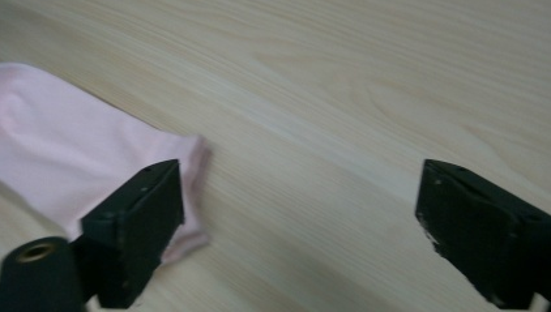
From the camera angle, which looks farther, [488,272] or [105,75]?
[105,75]

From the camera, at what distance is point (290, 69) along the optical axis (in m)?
0.217

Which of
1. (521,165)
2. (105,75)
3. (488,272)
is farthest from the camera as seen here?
(105,75)

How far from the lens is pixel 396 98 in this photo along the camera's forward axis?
0.202m

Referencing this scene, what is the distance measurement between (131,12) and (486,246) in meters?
0.303

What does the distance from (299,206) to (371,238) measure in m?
0.044

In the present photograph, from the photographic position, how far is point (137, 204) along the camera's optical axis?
0.067 metres

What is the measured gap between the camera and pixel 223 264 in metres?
0.156

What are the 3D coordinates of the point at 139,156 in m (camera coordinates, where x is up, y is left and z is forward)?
(0.000, 0.091, 0.189)

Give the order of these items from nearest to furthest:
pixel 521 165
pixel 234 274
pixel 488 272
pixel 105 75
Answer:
1. pixel 488 272
2. pixel 234 274
3. pixel 521 165
4. pixel 105 75

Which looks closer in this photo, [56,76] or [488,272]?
[488,272]

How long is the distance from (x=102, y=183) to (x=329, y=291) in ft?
0.501

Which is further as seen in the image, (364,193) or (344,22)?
(344,22)

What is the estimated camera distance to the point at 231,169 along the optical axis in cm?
18.2

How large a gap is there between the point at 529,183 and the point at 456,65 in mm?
96

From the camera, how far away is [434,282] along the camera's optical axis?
149 mm

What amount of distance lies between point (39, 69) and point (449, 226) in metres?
0.295

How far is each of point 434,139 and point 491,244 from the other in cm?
13.7

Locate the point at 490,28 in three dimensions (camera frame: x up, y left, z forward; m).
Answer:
(0.104, -0.175, 0.229)

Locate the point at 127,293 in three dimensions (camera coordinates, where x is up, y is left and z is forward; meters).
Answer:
(-0.030, 0.033, 0.062)

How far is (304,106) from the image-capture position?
201 millimetres

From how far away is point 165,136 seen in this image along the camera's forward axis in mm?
194

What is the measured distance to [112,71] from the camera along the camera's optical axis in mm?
225
